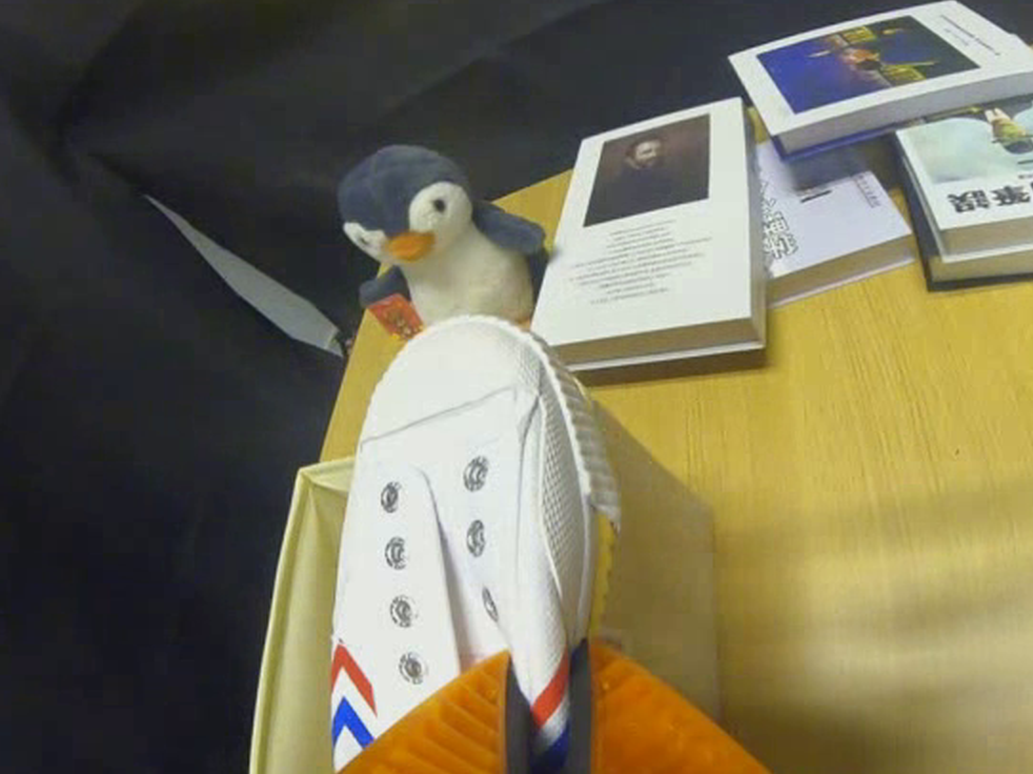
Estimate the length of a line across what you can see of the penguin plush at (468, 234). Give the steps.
Real size ~ 15.5 cm
Edge pixels: (345, 234), (544, 234)
Size in pixels = 544 - 345 = 199 px
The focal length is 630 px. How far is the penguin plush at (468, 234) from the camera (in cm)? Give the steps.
Distance from the camera = focal length * real size / size in pixels = 630 * 15.5 / 199 = 49.1 cm
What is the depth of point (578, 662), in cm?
12.1
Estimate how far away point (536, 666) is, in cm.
11.8
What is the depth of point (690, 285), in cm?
39.0
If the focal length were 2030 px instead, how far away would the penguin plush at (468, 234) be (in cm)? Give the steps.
Distance from the camera = focal length * real size / size in pixels = 2030 * 15.5 / 199 = 158.1 cm
